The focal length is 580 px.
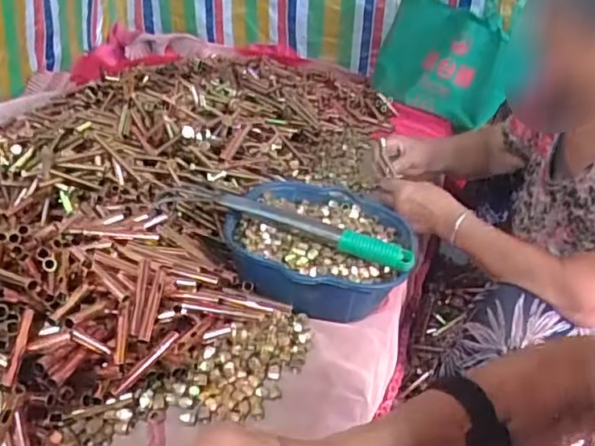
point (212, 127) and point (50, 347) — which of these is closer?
point (50, 347)

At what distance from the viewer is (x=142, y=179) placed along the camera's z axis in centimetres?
84.7

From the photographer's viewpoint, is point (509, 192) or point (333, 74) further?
point (333, 74)

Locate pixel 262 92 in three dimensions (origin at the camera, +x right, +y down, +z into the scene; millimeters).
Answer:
(-70, -257, 1144)

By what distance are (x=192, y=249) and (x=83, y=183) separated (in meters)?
0.25

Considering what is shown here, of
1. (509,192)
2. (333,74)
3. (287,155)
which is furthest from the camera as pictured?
(333,74)

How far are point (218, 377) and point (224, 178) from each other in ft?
1.27

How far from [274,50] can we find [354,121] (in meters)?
0.44

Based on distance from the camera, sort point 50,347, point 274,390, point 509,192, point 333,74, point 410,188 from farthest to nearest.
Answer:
point 333,74 > point 509,192 > point 410,188 > point 274,390 > point 50,347

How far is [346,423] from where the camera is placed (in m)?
0.56

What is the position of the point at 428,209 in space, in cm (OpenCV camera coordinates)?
(19.7, -2.0, 87.8)

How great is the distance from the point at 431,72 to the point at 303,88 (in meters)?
0.33

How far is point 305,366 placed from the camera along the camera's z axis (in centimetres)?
61.1

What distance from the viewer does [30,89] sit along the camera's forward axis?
4.421ft

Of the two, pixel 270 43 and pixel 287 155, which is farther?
pixel 270 43

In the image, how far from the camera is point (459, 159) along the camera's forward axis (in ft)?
3.48

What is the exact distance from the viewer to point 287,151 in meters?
1.05

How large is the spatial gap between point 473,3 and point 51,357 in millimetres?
1361

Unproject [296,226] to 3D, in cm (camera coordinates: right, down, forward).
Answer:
(-0.1, 0.4, 68.5)

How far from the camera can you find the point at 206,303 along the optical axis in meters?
0.61

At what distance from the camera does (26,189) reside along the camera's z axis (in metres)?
0.84

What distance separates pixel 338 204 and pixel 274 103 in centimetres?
41.7

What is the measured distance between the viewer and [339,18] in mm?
1546
